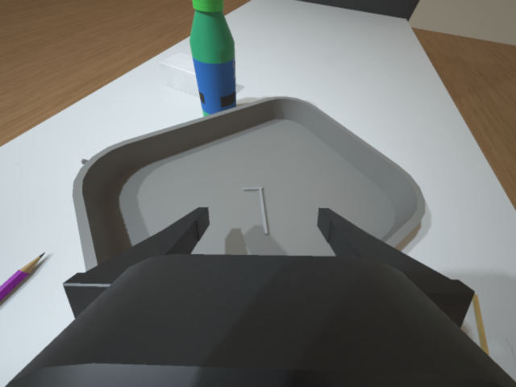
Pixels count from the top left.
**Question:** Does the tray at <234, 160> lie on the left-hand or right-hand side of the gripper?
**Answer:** left

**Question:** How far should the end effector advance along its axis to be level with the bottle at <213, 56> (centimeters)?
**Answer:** 10.3 cm

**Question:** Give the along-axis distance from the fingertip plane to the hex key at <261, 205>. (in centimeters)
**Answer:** 4.9 cm

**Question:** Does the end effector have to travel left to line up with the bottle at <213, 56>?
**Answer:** yes

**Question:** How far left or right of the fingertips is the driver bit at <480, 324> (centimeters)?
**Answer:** right: 17.0 cm

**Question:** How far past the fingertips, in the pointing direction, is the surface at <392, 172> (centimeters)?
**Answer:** 7.1 cm

